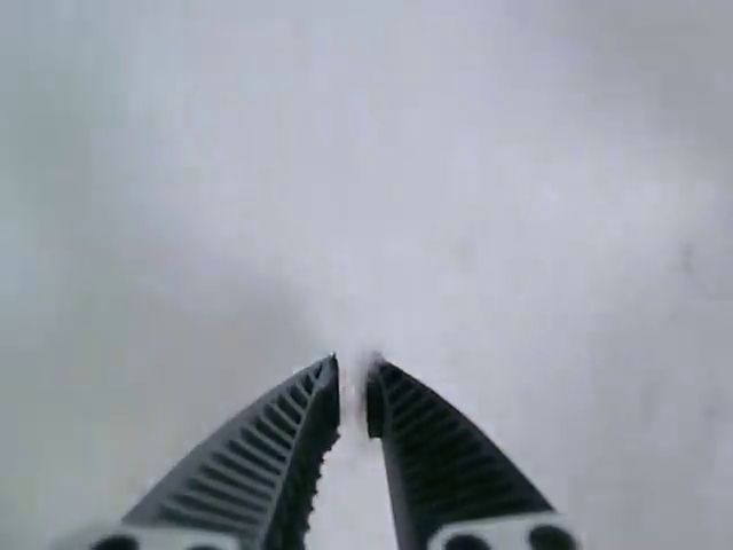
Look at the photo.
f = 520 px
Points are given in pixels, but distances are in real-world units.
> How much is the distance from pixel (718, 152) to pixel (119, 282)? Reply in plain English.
Pixel (119, 282) lies at a distance from pixel (718, 152) of about 8 inches.
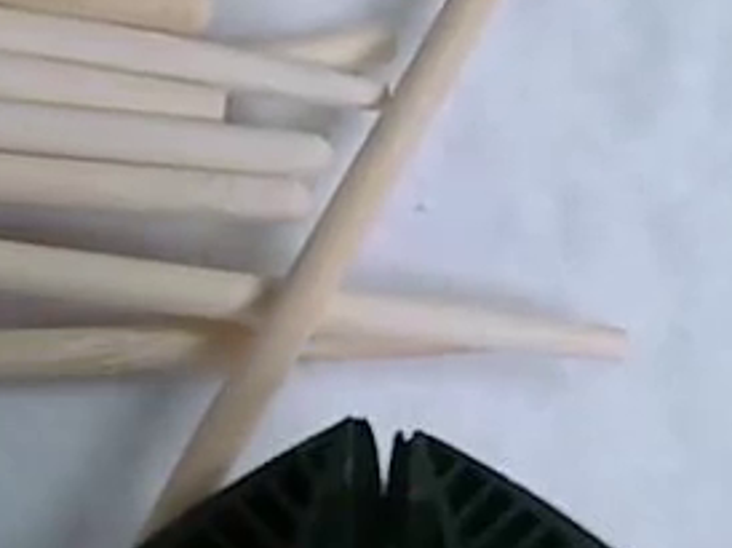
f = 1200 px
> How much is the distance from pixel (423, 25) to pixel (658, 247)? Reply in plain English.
Pixel (658, 247) lies at a distance from pixel (423, 25) of about 2 inches.
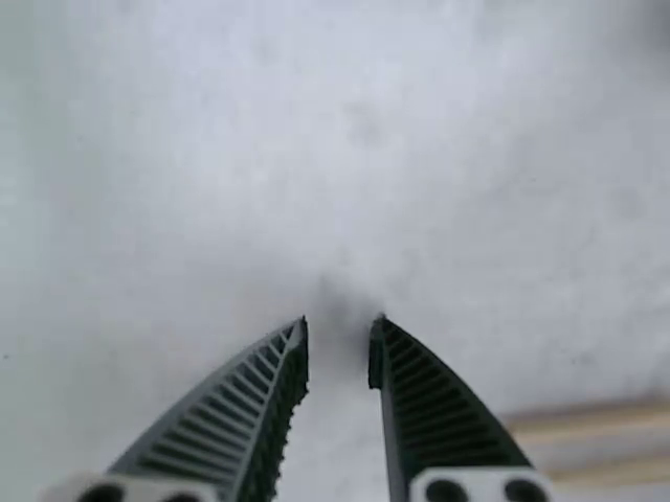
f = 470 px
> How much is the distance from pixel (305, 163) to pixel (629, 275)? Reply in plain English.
Pixel (629, 275) lies at a distance from pixel (305, 163) of about 4 inches.
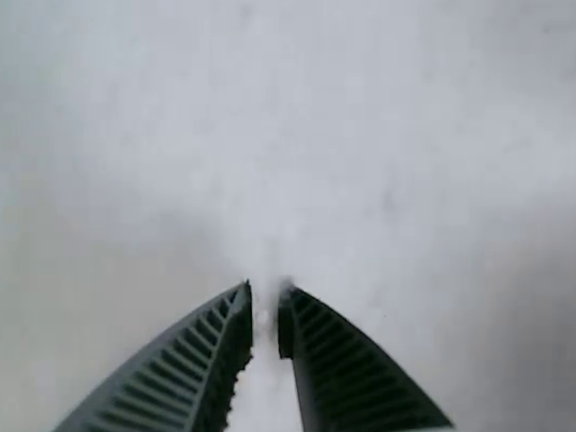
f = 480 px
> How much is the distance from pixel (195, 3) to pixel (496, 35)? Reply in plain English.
Pixel (496, 35) lies at a distance from pixel (195, 3) of about 4 inches.
